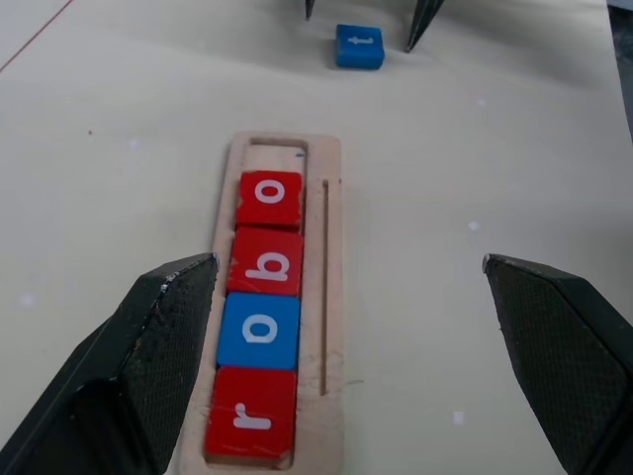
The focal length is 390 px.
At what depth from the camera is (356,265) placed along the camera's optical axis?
6.93 inches

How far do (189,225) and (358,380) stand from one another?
0.337 ft

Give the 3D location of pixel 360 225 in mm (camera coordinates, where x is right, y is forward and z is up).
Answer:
(21, 186, 7)

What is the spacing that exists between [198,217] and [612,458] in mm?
168

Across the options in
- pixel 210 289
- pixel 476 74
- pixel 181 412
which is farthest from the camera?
pixel 476 74

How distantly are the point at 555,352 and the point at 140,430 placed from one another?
0.246 ft

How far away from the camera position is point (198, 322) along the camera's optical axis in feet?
0.29

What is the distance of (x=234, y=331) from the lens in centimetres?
15.3

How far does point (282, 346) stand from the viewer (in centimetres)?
15.1

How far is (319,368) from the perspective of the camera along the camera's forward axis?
0.15 m

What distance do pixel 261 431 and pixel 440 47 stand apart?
9.74 inches

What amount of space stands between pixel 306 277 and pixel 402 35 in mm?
189

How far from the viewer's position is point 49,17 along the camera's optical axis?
0.25 metres

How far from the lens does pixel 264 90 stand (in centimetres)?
22.9

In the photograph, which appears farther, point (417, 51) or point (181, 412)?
point (417, 51)

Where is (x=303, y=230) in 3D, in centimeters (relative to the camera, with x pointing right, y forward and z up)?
(-0.6, 18.3, 0.4)

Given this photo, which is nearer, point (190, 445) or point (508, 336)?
point (508, 336)

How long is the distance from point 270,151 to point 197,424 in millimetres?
130

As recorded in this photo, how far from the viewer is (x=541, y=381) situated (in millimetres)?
77

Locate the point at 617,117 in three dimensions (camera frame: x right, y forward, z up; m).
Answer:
(0.190, 0.244, 0.077)

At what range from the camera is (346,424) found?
14.5cm

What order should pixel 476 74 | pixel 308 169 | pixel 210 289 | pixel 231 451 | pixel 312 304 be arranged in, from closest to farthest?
pixel 210 289 < pixel 231 451 < pixel 312 304 < pixel 308 169 < pixel 476 74

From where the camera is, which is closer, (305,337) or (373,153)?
(305,337)
